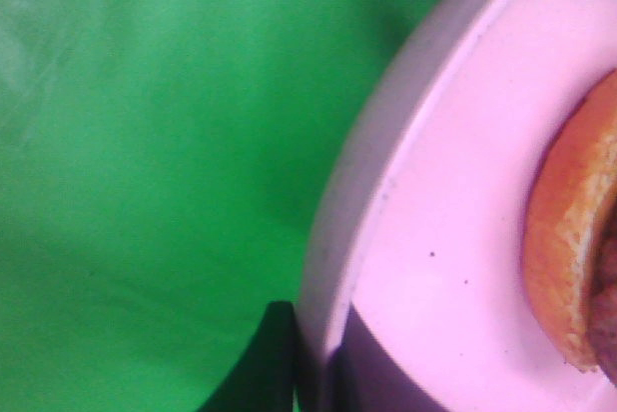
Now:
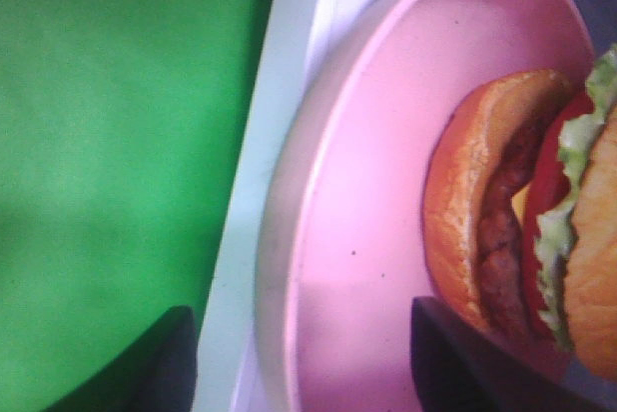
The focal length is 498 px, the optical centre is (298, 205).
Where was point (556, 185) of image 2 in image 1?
out of view
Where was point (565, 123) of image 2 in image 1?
out of view
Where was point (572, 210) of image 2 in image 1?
out of view
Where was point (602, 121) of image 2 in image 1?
out of view
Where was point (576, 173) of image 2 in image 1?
out of view
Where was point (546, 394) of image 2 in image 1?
on the gripper
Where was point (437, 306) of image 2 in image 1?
on the gripper
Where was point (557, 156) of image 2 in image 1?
out of view
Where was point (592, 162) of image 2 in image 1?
out of view
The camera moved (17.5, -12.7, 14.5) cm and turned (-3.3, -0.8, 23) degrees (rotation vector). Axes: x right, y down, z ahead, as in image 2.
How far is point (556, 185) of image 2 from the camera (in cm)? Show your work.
In image 1: out of view, so can't triangulate
Estimated depth ≈ 16.7 cm
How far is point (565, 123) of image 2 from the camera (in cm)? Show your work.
In image 1: out of view, so can't triangulate
Estimated depth ≈ 16.8 cm
